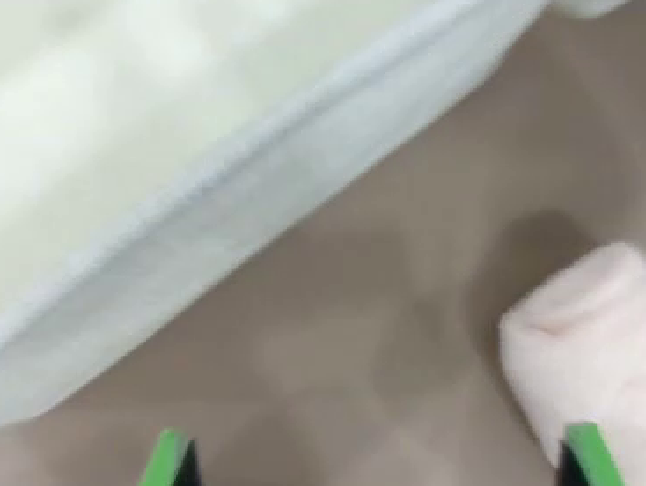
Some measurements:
What distance is pixel (x=219, y=213) from the camera at? Answer in a sentence. I'd say 16.1 centimetres.
What distance is pixel (x=516, y=412) from the camera at? Answer in a sentence. I'd say 26.9 centimetres.
What distance is pixel (x=576, y=441) from the camera at? Answer in a sentence. I'd say 11.7 centimetres.
What distance is pixel (x=326, y=421) from the camera at? Answer in a sentence. I'd say 26.2 centimetres.
